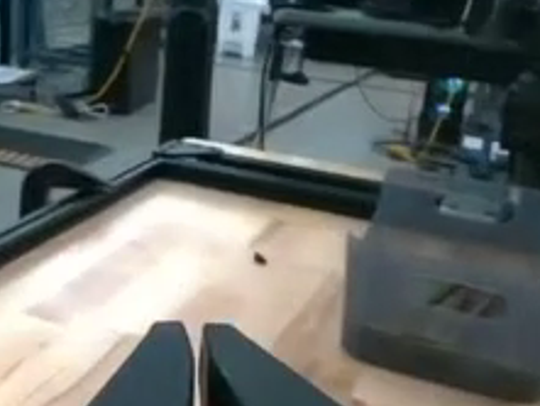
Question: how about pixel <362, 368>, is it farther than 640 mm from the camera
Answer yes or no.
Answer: No

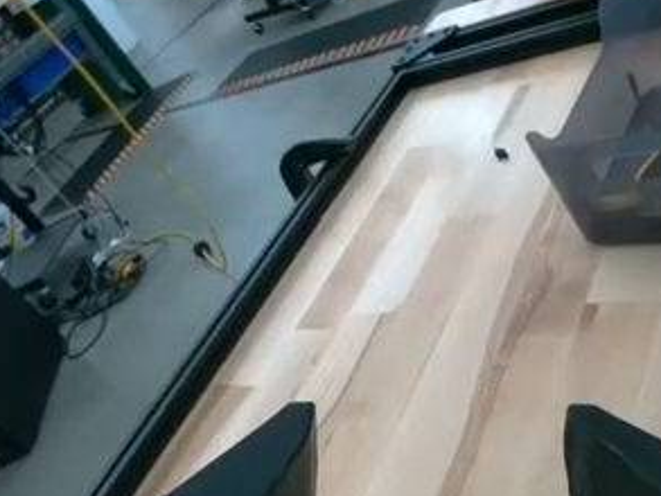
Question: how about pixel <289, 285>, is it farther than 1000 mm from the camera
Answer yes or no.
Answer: No

